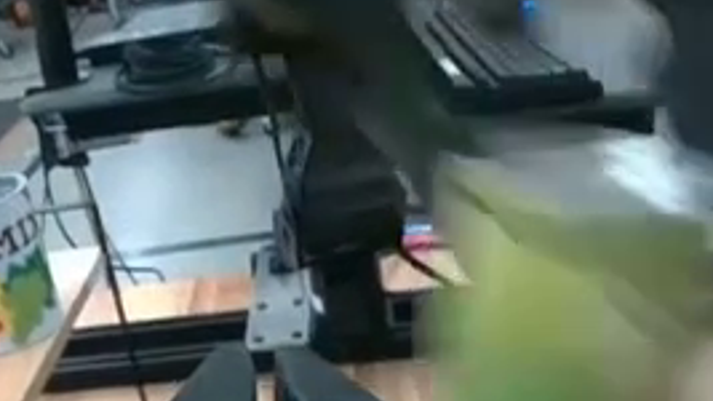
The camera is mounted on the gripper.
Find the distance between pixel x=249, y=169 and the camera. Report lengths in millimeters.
around 3646 millimeters
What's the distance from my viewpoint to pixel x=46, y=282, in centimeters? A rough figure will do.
around 47 centimeters
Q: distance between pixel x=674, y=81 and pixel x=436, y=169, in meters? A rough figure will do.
around 0.08 meters
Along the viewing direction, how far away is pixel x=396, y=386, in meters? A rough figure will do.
around 0.64 meters
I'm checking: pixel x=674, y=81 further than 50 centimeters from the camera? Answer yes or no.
no
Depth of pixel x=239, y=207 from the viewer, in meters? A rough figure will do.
around 3.28 meters
